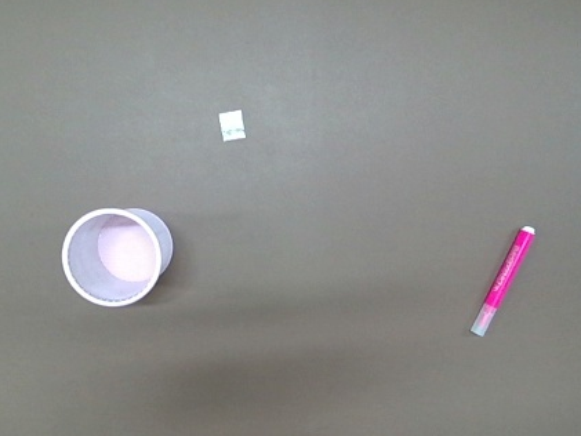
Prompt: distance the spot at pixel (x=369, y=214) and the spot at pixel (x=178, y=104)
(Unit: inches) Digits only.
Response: 9.3

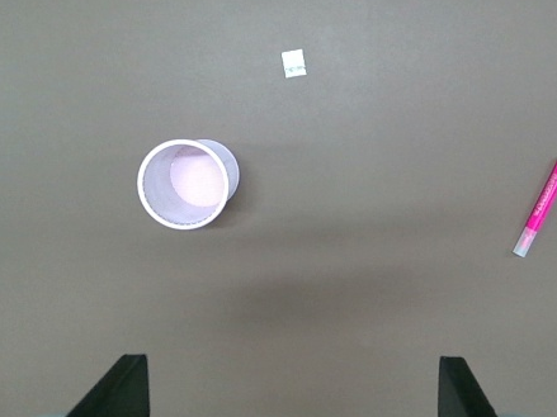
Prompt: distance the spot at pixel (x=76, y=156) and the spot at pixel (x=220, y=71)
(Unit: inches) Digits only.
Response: 7.7

